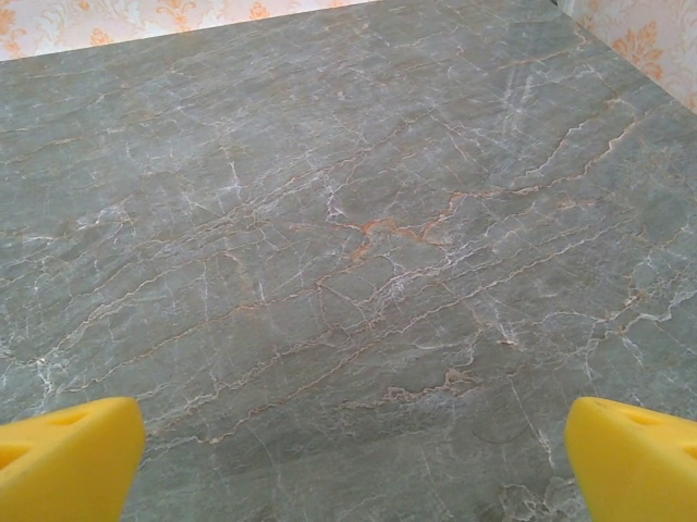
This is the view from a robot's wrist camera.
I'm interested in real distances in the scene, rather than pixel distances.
(1) How distant is point column 457, row 446 from point column 24, row 143? Reply in plain English.
Solution: Roughly 0.313m in a straight line.
(2) how far point column 41, row 251 from point column 602, row 109
Reply in plain English.
Solution: About 0.324m apart.
(3) how about point column 41, row 251, is it farther than 0.5m from the camera
Solution: no
(4) I want to know how far point column 24, row 143 is from the camera. Reply in plain English.
Solution: It's about 0.273m away.
(5) How far into the scene is point column 457, row 446, counting from the camera? Reply in plain English.
Solution: 0.145m, roughly.
(6) What's the distance to point column 134, row 75 from the camera position? Reply in plain English.
Solution: About 0.319m.
